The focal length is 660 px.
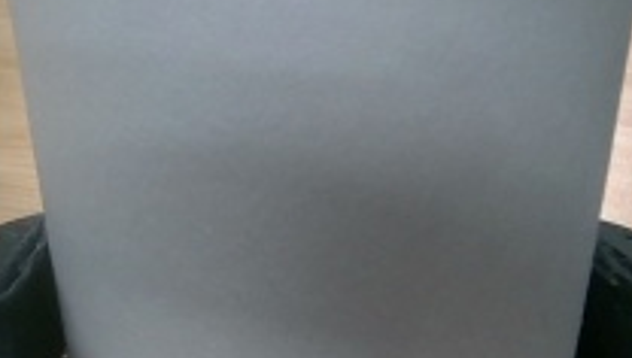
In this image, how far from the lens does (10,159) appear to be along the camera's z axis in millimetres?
241

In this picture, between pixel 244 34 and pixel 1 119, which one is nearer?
pixel 244 34

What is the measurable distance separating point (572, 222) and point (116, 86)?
44 mm

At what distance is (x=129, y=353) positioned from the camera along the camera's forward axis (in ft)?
0.215

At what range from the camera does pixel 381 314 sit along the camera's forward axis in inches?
2.27

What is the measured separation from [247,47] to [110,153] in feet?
0.055

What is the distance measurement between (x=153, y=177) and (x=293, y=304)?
0.053 ft

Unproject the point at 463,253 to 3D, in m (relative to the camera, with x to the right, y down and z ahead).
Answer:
(0.012, 0.006, 0.057)

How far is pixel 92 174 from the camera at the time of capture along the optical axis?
0.059 meters

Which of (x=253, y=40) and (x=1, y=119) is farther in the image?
(x=1, y=119)

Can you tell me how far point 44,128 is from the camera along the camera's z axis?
2.49 inches

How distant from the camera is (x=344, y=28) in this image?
0.048m

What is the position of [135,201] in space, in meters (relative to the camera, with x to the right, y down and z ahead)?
(-0.016, 0.002, 0.057)

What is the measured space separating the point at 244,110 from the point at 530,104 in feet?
0.075

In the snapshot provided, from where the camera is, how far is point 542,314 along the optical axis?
6.7cm

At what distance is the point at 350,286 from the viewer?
5.6 cm

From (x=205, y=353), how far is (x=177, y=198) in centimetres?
1.6

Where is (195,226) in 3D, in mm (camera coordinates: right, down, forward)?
(-10, 4, 56)

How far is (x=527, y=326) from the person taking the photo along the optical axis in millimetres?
66
